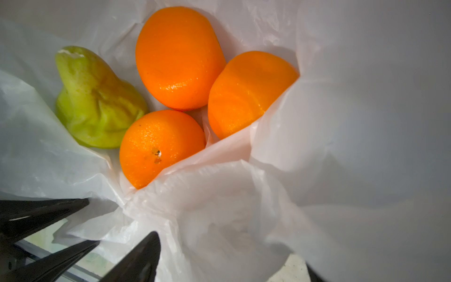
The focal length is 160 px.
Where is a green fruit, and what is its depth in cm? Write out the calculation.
Position in the image: (95, 100)
Edges: (64, 126), (112, 71)
Span in the image = √((112 − 64)² + (126 − 71)²) = 73 px
Physical span ≈ 6.0 cm
Depth = focal length × physical span ÷ span in the image = 160 × 6.0 ÷ 73 = 13.2 cm
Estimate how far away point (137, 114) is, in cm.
14.4
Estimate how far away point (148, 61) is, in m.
0.118
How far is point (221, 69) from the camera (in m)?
0.121
